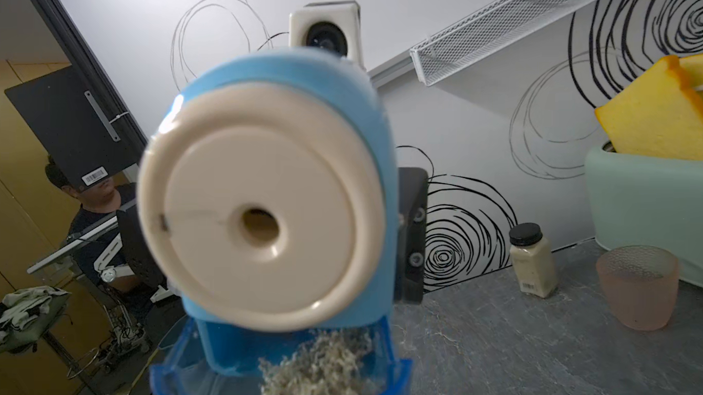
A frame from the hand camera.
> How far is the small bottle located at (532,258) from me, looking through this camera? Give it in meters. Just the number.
0.509
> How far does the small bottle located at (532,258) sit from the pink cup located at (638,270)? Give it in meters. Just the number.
0.118
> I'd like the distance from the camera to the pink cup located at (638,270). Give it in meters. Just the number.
0.416
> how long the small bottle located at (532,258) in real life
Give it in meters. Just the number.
0.113
